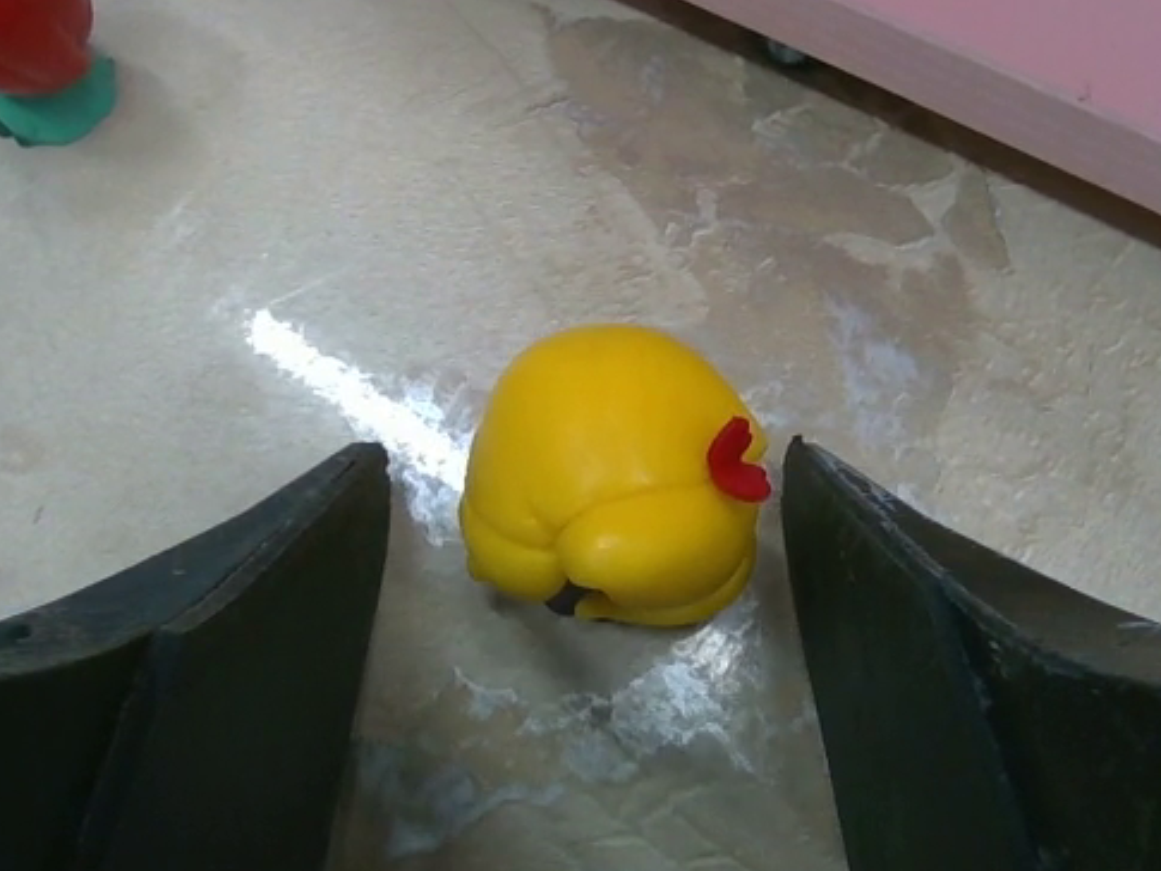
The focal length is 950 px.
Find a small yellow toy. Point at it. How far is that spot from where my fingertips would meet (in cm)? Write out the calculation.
Where the fingertips would meet: at (580, 465), depth ≈ 14.9 cm
Small yellow toy: at (614, 486), depth ≈ 9.7 cm
Forward = object depth − fingertip depth = 9.7 − 14.9 = -5.2 cm
Right of the fingertips ≈ 0.4 cm
Down from the fingertips ≈ -0.4 cm
Total distance = √(forward² + right² + down²) = √((-5.2)² + 0.4² + (-0.4)²) = 5.2 cm
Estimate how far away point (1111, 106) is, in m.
0.149
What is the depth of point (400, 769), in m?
0.137
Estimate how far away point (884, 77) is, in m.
0.165
